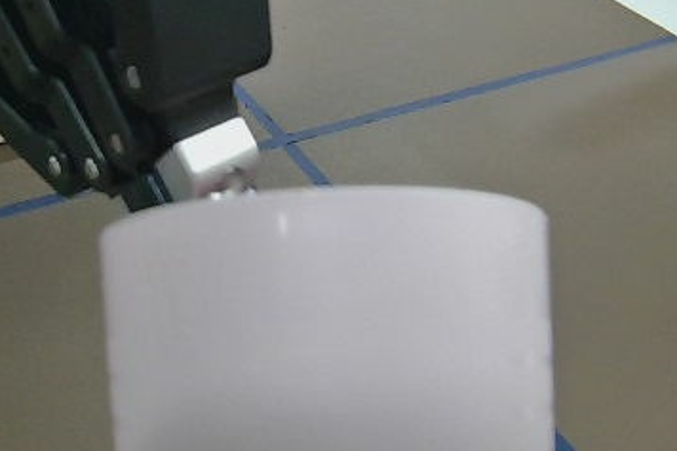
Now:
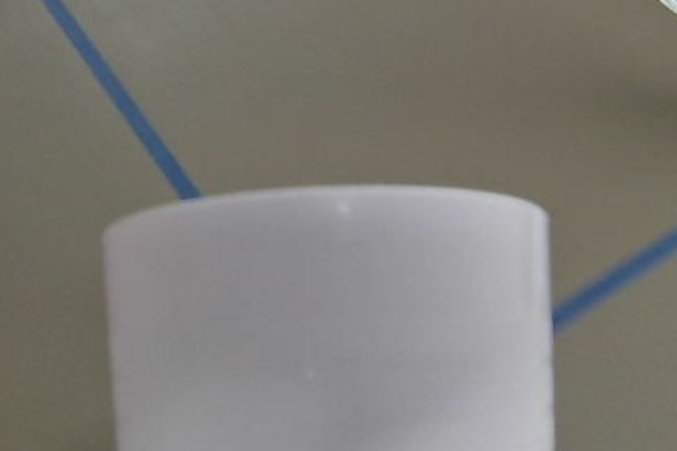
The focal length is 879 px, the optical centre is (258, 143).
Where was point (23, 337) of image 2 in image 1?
out of view
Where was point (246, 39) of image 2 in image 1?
[554, 265]
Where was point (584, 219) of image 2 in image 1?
out of view
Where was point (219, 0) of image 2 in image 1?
hidden
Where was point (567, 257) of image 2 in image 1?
out of view
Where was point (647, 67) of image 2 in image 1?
out of view
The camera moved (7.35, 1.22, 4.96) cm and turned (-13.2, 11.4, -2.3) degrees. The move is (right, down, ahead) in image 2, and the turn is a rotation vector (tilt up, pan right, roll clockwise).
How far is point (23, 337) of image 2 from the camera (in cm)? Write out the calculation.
Match in image 1: out of view, so can't triangulate
Depth by eye: about 34.6 cm
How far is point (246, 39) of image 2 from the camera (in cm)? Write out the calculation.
Match in image 1: (554, 265)
Lens distortion: small
Without the rotation = (554, 265) rotated by (13.2, -11.4, 2.3) degrees = (367, 68)
Disparity in x = 367 - 246 = 121 px
Pixels from centre = 367 - 258 = 109 px
Depth = (focal length * move right - pixels from centre * move ahead) / disparity = (879 * 7.35 - 109 * 4.96) / 121 = (6460.65 - 540.64) / 121 = 5920.01 / 121 = 48.9 cm
